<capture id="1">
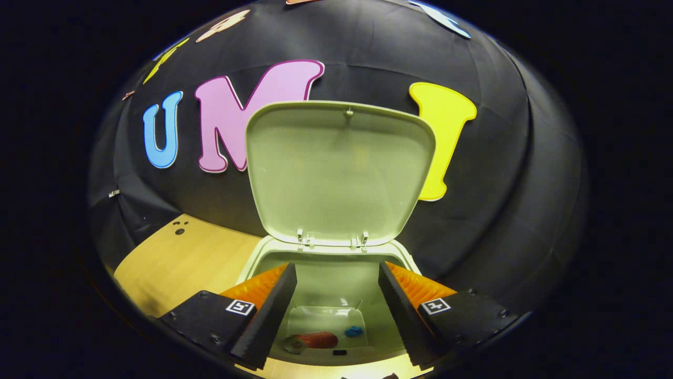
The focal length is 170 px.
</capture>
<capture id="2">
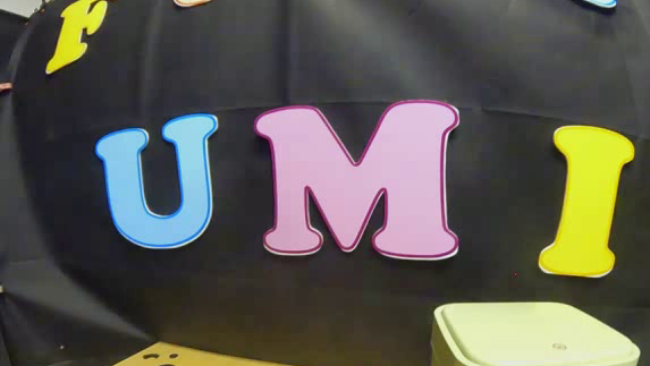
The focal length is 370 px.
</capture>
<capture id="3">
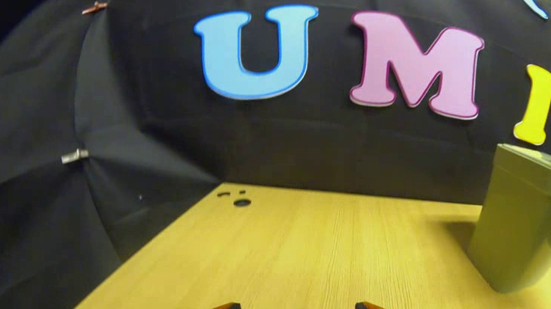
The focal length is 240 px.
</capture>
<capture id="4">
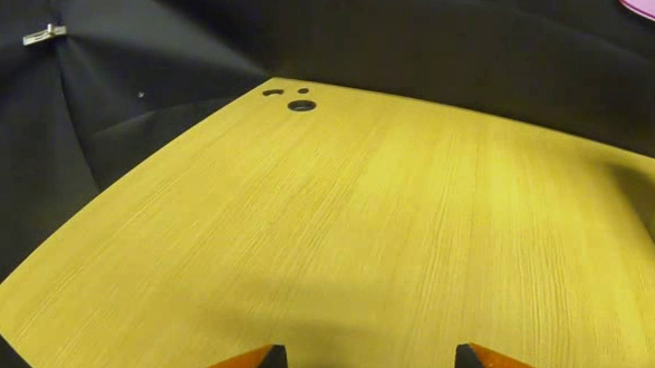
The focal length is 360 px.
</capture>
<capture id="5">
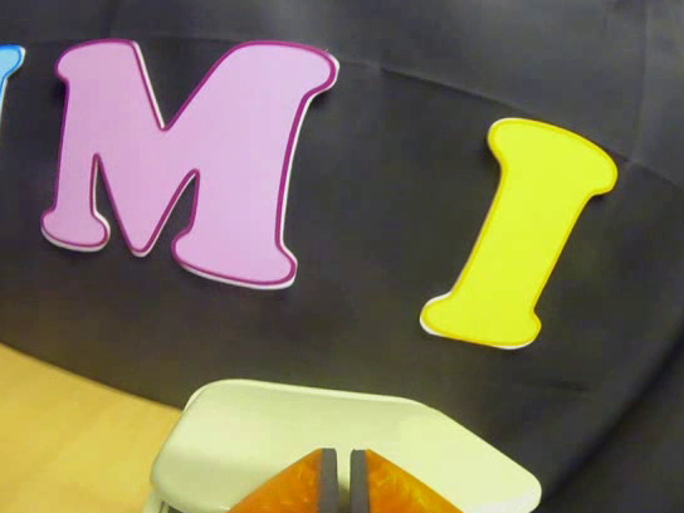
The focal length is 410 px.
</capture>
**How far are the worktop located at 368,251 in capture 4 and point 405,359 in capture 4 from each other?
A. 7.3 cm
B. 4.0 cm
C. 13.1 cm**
C

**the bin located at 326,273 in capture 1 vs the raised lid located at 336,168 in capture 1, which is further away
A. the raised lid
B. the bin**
B

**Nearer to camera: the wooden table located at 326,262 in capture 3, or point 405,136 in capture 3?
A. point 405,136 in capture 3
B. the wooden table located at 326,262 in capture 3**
B

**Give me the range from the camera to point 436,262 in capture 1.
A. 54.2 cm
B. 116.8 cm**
A

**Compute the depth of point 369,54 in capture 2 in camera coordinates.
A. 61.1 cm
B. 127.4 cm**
A

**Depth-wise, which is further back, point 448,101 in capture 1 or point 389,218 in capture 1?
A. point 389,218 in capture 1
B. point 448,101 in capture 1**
B

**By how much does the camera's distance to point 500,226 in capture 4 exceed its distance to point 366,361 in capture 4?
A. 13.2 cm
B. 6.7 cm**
A

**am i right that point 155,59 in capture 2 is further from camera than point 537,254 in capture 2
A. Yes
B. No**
A

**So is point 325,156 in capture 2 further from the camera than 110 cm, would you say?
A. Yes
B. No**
B

